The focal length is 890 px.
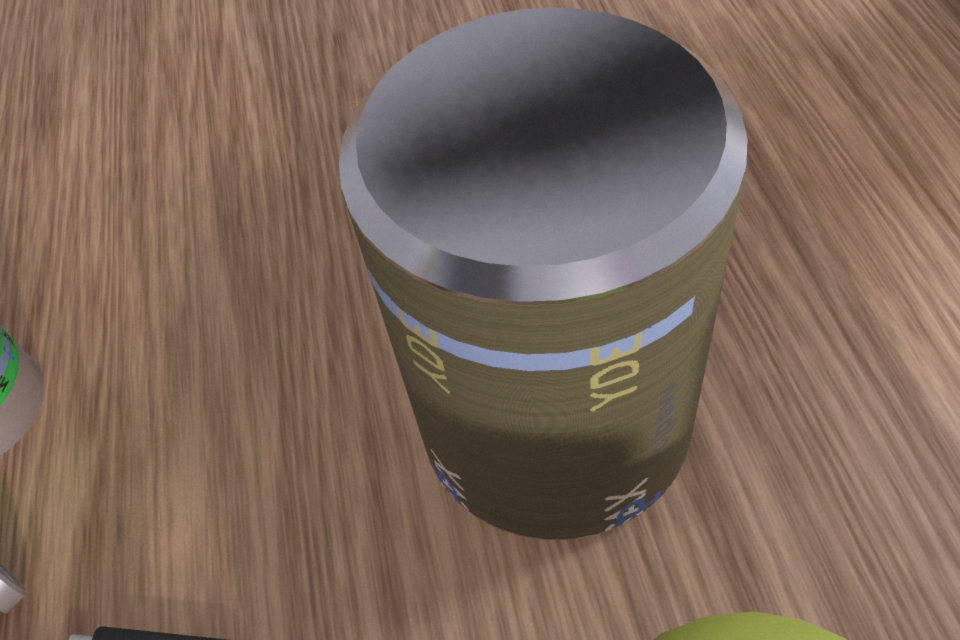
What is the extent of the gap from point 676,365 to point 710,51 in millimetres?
197

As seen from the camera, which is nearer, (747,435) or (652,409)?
(652,409)

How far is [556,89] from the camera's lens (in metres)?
0.164

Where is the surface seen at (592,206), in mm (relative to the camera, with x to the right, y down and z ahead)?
(19, -19, 147)

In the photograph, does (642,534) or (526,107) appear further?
(642,534)

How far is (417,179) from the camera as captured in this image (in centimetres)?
15.5

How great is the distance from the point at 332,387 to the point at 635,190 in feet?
0.459

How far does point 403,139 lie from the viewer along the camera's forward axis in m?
0.161

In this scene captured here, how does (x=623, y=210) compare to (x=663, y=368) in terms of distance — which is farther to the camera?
(x=663, y=368)

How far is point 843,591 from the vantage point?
21.5cm

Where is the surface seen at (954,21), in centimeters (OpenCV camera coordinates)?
(17.4, -11.0, 32.8)

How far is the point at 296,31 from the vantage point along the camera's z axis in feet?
1.191

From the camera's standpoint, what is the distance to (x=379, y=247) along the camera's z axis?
5.96 inches

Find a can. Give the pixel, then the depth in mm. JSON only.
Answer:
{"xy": [549, 256], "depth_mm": 142}

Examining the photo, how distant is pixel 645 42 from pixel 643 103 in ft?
0.056

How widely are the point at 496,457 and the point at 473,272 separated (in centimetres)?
6.2

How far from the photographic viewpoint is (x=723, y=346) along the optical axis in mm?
258

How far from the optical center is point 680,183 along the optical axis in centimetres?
14.8
